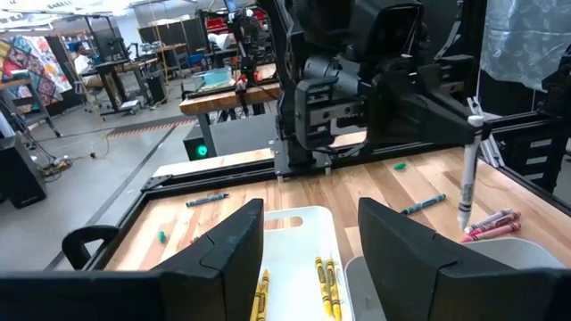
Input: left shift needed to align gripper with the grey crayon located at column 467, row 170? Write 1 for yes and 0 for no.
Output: 0
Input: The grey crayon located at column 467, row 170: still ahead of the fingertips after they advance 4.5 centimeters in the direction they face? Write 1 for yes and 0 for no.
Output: 1
